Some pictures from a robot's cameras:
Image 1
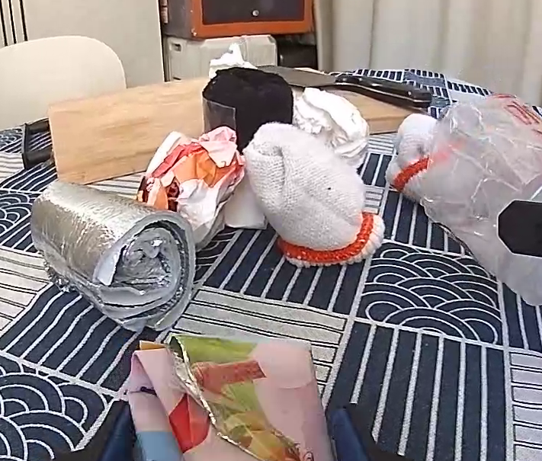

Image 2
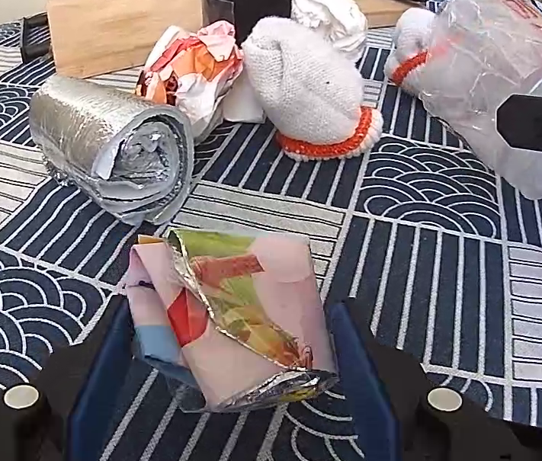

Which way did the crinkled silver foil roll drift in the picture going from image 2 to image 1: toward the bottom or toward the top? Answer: toward the bottom
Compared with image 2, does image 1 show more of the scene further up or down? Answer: up
